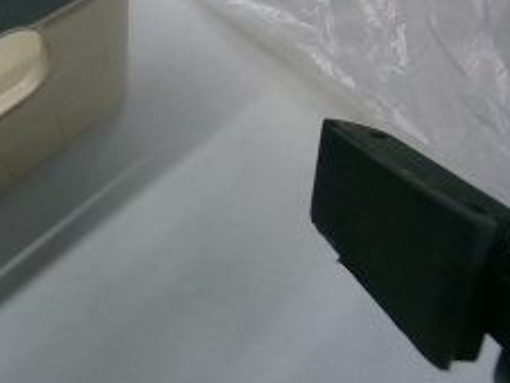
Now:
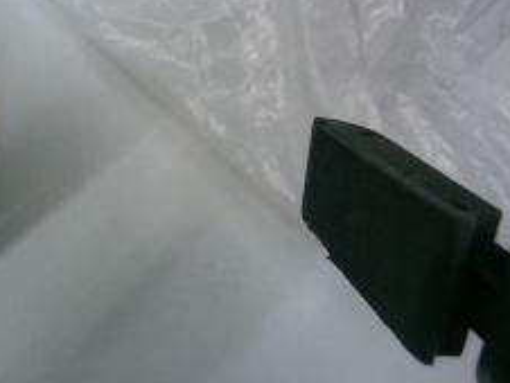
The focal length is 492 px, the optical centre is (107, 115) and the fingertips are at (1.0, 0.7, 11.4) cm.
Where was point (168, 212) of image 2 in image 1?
[300, 155]
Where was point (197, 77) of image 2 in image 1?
[321, 36]
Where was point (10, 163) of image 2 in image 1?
[143, 112]
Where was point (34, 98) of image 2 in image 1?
[161, 56]
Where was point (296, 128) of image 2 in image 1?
[422, 82]
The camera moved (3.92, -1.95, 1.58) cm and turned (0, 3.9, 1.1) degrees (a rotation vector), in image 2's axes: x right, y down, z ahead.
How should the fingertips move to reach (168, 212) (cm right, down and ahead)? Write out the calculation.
Same point in image 1: (300, 155)
Lens distortion: small
Corrected for the turn = (300, 155) rotated by (0, -3.9, -1.1) degrees = (263, 151)
Shift in x = 263 - 168 = 95 px
Pixels from centre = 263 - 107 = 156 px
Depth = (focal length · move right - pixels from centre · move ahead) / shift = (492 · 3.92 - 156 · 1.58) / 95 = (1928.64 - 246.48) / 95 = 1682.16 / 95 = 17.7 cm
Right of the camera = (x - centre x) · depth / focal length = (168 - 107) · 17.7 / 492 = 2.2 cm
Down from the camera = (y - centre y) · depth / focal length = (212 - 115) · 17.7 / 492 = 3.5 cm
From the fingertips = (right, down, depth) - fingertips = (2.2, 3.5, 17.7) - (1.0, 0.7, 11.4) = (1.2, 2.8, 6.3) cm
Would the fingertips close on that exact spot? no
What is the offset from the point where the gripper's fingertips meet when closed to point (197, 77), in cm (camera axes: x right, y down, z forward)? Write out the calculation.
Same point in image 1: (321, 36)
Lens distortion: small
Corrected for the turn = (321, 36) rotated by (0, -3.9, -1.1) degrees = (281, 34)
Shift in x = 281 - 197 = 84 px
Pixels from centre = 281 - 107 = 174 px
Depth = (focal length · move right - pixels from centre · move ahead) / shift = (492 · 3.92 - 174 · 1.58) / 84 = (1928.64 - 274.92) / 84 = 1653.72 / 84 = 19.7 cm
Right of the camera = (x - centre x) · depth / focal length = (197 - 107) · 19.7 / 492 = 3.6 cm
Down from the camera = (y - centre y) · depth / focal length = (77 - 115) · 19.7 / 492 = -1.5 cm
From the fingertips = (right, down, depth) - fingertips = (3.6, -1.5, 19.7) - (1.0, 0.7, 11.4) = (2.6, -2.2, 8.3) cm
Would the fingertips close on that exact spot? no
